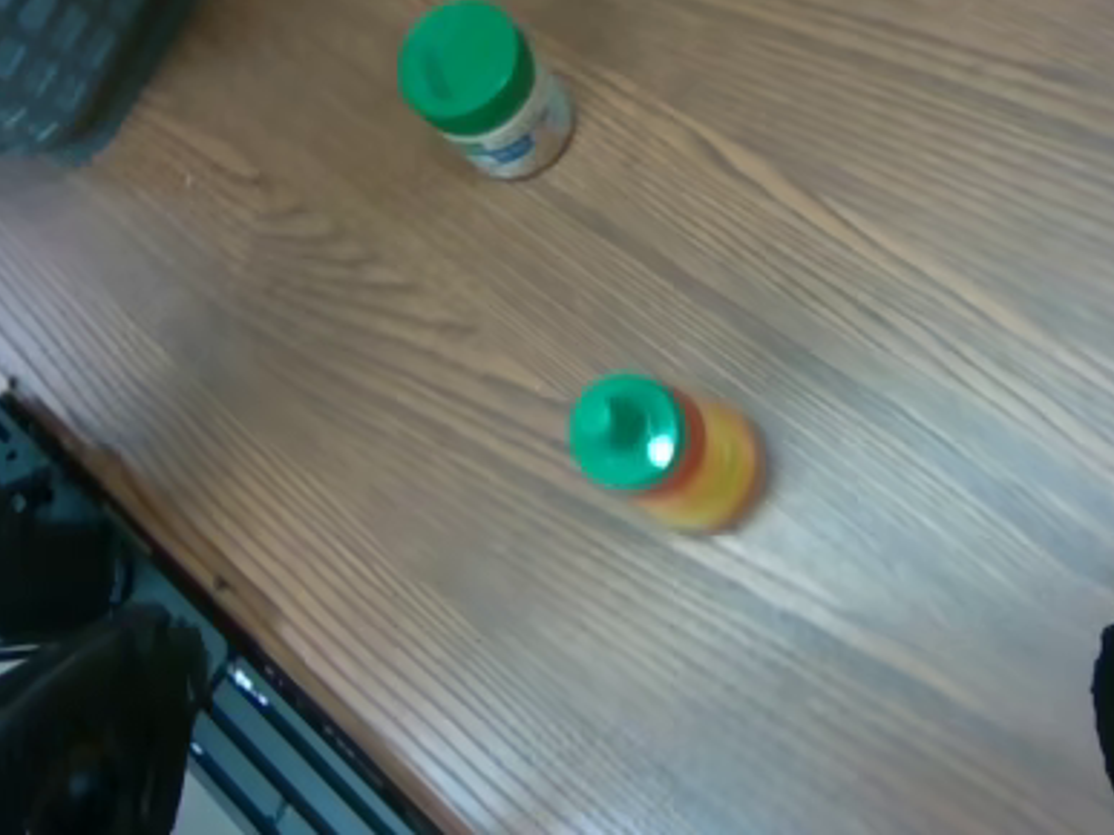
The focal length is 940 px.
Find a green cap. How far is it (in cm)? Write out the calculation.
Pixel: (464, 59)
Edges: (427, 117), (506, 18)
Size in pixels = sqrt((506 - 427)^2 + (117 - 18)^2) = 127 px
True size: about 6.3 cm
Distance from the camera = focal length * true size / size in pixels = 940 * 6.3 / 127 = 46.6 cm
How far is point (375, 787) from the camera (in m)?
0.458
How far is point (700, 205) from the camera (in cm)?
50.5
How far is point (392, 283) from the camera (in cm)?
54.0
